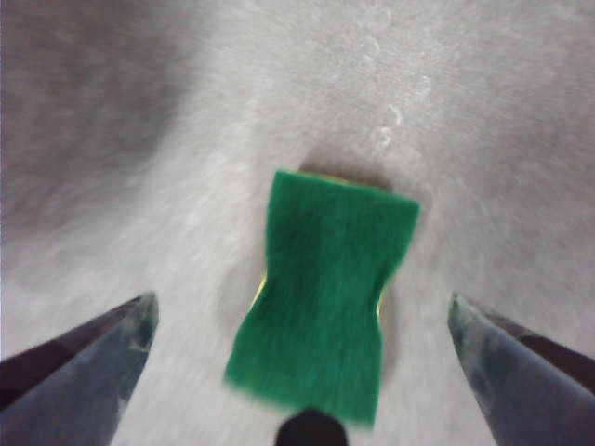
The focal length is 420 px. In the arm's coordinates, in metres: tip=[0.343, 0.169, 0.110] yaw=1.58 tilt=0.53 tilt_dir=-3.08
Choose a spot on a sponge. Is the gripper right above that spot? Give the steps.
Sponge: pixel (325, 297)
Where the gripper would land: (309, 311)
Offset right in the picture ≈ 0.007 m
Offset up in the picture ≈ 0.006 m
Picture right, in the arm's axes = (cos(yaw), sin(yaw)) = (cos(1.58), sin(1.58)) = (-0.009, 1.000)
Picture up, in the arm's axes = (-sin(yaw), cos(yaw)) = (-1.000, -0.009)
Move = offset right × picture right + offset up × picture up = 0.007 × (-0.009, 1.000) + 0.006 × (-1.000, -0.009) = (-0.006, 0.007) m
New position = tip + move = (0.343, 0.169) + (-0.006, 0.007) = (0.337, 0.176) m
Length of the move = √((-0.006)² + 0.007²) = 0.009 m
Lined up (within 0.02 m)? 0.009 < 0.02, so yes
